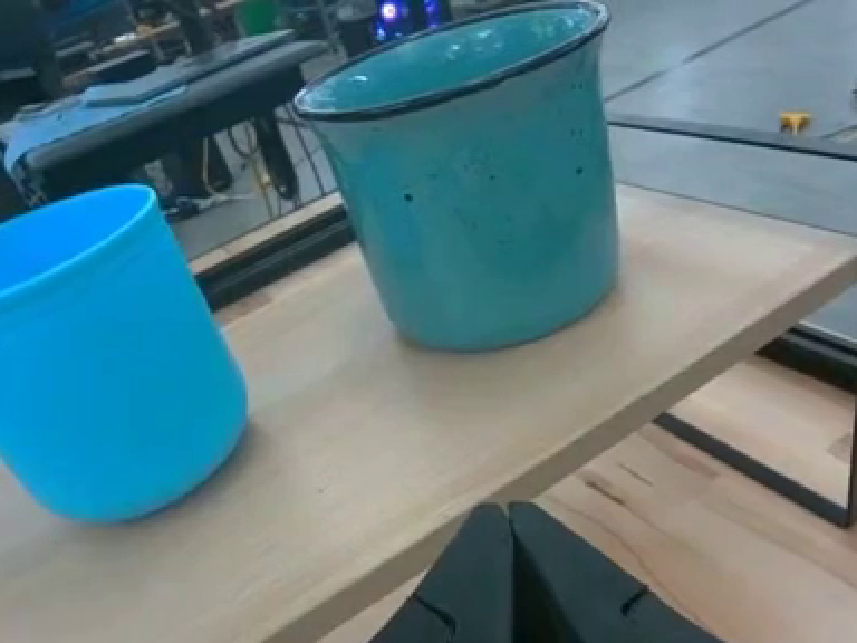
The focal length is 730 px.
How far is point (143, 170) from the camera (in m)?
1.05
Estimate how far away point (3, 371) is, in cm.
20.6
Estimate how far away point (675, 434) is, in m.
0.42
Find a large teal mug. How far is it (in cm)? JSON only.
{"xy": [456, 119], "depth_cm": 21.4}
